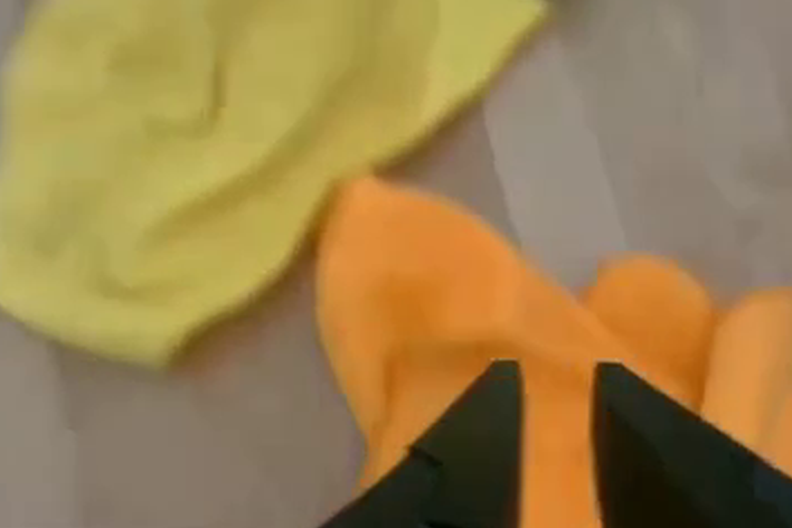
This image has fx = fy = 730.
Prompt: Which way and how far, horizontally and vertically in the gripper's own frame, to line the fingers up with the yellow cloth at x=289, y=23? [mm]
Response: You'd move 90mm to the left and 44mm up.

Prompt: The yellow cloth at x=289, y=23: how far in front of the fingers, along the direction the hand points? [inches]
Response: 8in ahead.

